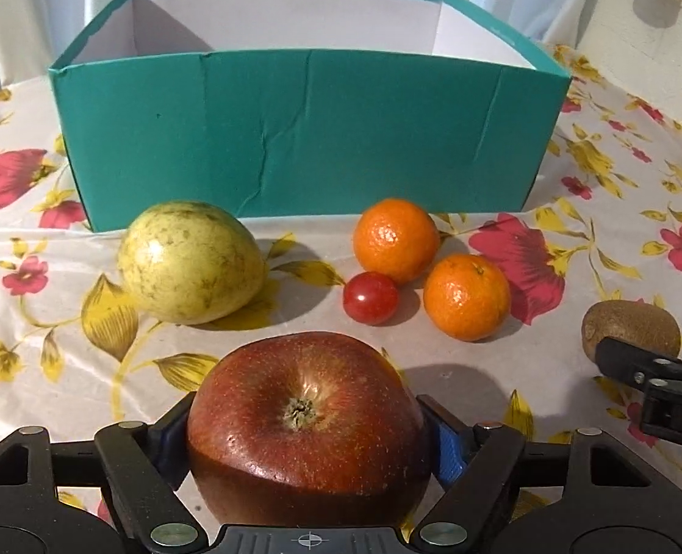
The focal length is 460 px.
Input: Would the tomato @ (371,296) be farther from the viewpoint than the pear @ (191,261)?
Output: yep
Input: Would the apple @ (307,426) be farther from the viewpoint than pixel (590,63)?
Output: nope
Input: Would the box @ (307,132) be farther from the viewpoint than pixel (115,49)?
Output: nope
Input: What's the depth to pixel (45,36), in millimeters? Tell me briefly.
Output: Looking through the camera, pixel (45,36) is about 365 millimeters away.
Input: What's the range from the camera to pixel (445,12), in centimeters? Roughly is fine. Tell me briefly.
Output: Seen from the camera, pixel (445,12) lies at a depth of 37 centimeters.
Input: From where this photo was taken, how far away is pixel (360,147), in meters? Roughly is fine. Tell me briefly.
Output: Pixel (360,147) sits 0.24 meters from the camera.
